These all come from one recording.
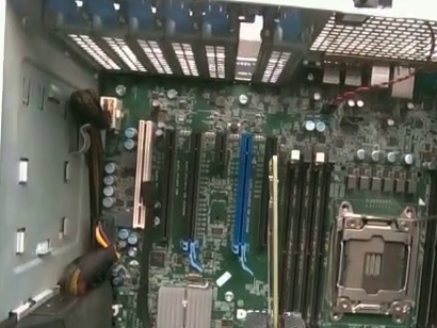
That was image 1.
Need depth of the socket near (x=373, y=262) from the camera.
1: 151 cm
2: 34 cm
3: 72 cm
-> 2: 34 cm
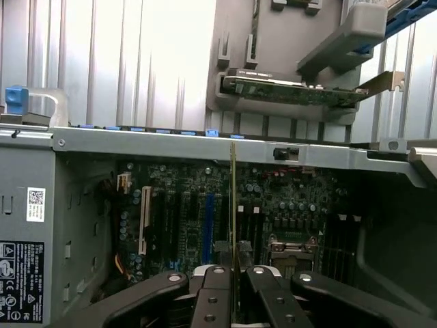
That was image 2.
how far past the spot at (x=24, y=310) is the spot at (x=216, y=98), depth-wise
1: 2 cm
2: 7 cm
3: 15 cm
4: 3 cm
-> 3: 15 cm
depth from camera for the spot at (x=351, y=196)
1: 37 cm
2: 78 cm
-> 1: 37 cm
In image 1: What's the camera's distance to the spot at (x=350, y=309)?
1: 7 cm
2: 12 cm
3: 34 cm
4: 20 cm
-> 3: 34 cm
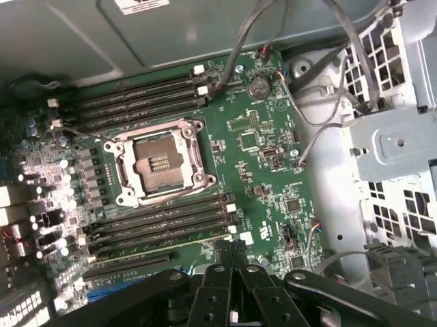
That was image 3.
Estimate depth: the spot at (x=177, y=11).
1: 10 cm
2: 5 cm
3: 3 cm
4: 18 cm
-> 4: 18 cm
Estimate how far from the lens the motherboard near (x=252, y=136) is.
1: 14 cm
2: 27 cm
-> 2: 27 cm
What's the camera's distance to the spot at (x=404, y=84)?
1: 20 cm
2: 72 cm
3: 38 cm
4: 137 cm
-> 1: 20 cm
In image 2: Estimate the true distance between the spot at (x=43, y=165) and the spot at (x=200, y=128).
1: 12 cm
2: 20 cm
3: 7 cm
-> 2: 20 cm
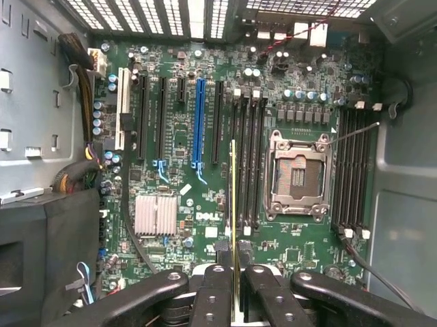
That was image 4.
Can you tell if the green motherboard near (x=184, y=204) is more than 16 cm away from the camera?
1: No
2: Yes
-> 2: Yes
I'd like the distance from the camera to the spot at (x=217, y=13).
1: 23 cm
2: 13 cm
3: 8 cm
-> 1: 23 cm
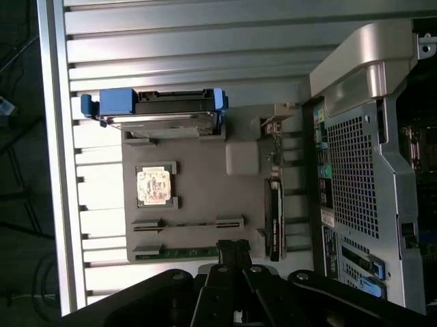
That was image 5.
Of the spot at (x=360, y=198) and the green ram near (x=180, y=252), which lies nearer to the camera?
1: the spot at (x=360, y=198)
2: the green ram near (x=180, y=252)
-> 1: the spot at (x=360, y=198)
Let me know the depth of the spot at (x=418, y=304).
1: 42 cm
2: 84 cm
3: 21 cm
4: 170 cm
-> 3: 21 cm
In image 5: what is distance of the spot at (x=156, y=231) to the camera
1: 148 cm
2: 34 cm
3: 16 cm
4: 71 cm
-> 2: 34 cm
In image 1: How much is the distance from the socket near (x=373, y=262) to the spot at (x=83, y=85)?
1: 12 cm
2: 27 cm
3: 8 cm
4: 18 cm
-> 2: 27 cm
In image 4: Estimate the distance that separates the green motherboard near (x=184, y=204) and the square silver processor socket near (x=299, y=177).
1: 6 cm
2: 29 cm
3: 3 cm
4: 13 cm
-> 4: 13 cm
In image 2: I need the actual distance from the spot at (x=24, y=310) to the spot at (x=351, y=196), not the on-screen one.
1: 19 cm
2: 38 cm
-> 2: 38 cm
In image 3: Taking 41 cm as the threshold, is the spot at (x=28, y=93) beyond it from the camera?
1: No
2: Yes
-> 1: No
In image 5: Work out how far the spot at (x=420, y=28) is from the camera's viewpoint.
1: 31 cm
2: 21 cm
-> 2: 21 cm
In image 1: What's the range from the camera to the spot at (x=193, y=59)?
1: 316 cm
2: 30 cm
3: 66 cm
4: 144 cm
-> 2: 30 cm
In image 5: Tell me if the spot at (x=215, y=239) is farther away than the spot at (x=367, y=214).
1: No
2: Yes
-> 2: Yes
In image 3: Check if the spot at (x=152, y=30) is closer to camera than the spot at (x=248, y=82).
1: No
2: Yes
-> 2: Yes
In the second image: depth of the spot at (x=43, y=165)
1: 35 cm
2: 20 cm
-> 2: 20 cm
